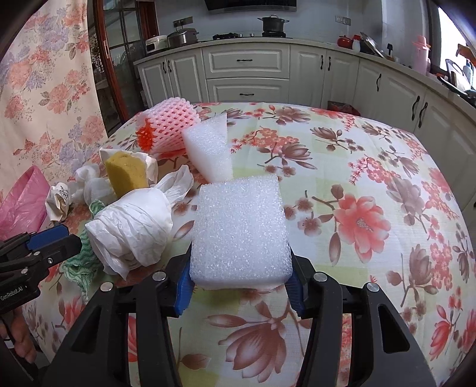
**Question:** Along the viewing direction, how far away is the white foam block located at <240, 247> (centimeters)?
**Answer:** 9.2 centimeters

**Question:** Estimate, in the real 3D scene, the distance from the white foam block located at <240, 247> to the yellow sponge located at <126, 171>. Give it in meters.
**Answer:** 0.136 meters

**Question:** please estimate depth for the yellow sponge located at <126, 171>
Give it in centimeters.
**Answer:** 15.4 centimeters

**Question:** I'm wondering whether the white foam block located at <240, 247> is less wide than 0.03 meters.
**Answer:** No

